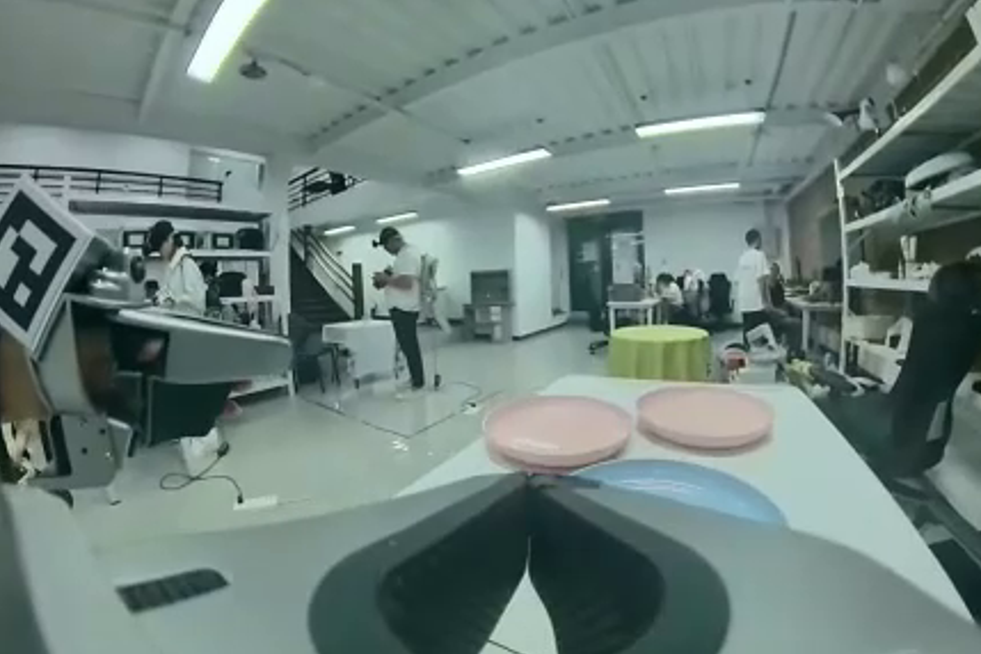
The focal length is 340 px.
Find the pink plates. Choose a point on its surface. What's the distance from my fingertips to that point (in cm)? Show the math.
Where the fingertips would meet: pixel (506, 462), depth ≈ 10.7 cm
Pink plates: pixel (561, 431), depth ≈ 57.1 cm
Forward = object depth - fingertip depth = 57.1 - 10.7 = 46.4 cm
Right of the fingertips ≈ 6.4 cm
Down from the fingertips ≈ 17.3 cm
Distance = √(forward² + right² + down²) = √(46.4² + 6.4² + 17.3²) = 49.9 cm
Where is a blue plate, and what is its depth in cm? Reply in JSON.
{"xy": [698, 488], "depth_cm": 35.6}
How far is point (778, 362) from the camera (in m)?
2.123
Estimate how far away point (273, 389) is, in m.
3.135
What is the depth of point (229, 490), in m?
1.384
